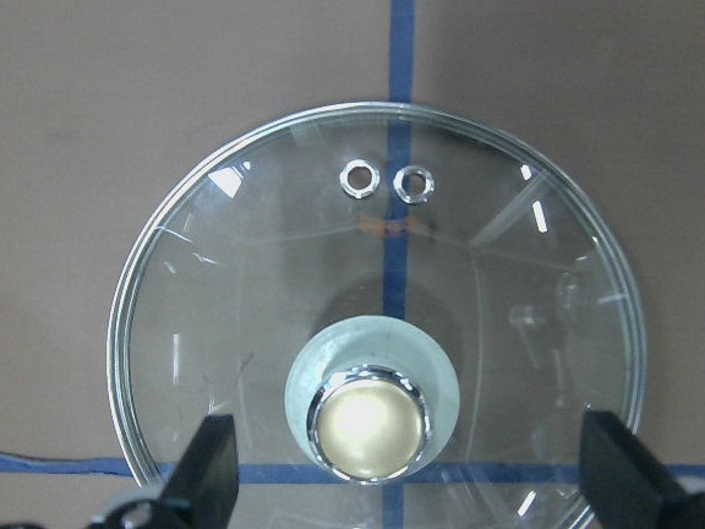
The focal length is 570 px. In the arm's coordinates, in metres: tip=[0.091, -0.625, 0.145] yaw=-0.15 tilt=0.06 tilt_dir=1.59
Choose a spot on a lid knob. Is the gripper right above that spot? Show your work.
Lid knob: at (370, 420)
Spot straight below the gripper: (403, 389)
Error right in the picture ≈ -0.012 m
Error up in the picture ≈ -0.011 m
Picture right, in the arm's axes = (cos(yaw), sin(yaw)) = (cos(-0.15), sin(-0.15)) = (0.989, -0.149)
Picture up, in the arm's axes = (-sin(yaw), cos(yaw)) = (0.149, 0.989)
Move = error right × picture right + error up × picture up = -0.012 × (0.989, -0.149) + (-0.011) × (0.149, 0.989) = (-0.014, -0.009) m
Goal = tip + move = (0.091, -0.625) + (-0.014, -0.009) = (0.077, -0.634) m
Distance to move = √((-0.014)² + (-0.009)²) = 0.017 m
Lined up (within 0.02 m)? 0.017 < 0.02, so yes
